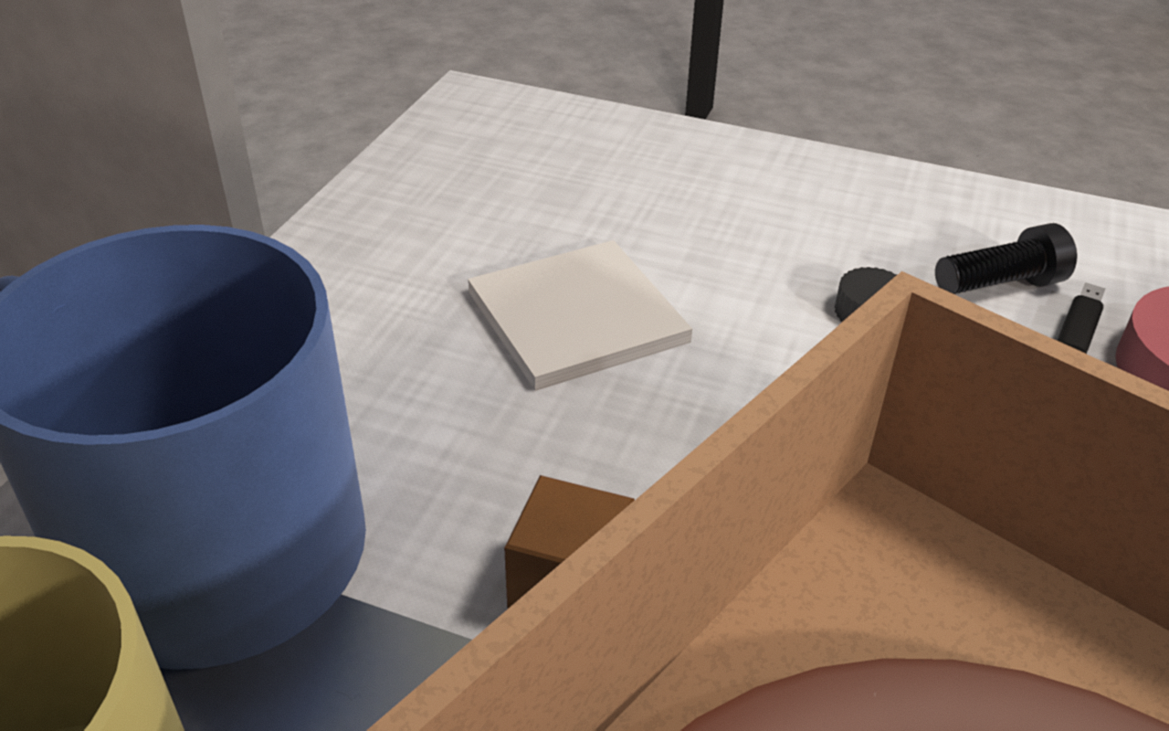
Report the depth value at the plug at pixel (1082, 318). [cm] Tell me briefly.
Roughly 42.1 centimeters.
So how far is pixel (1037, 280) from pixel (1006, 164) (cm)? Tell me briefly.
Just about 170.6 centimeters.
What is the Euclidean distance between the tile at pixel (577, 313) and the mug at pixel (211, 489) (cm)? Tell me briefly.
Around 18.7 centimeters, point to point.
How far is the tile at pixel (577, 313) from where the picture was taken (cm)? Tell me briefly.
42.5 centimeters from the camera.
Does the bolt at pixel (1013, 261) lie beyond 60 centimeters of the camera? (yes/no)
No.
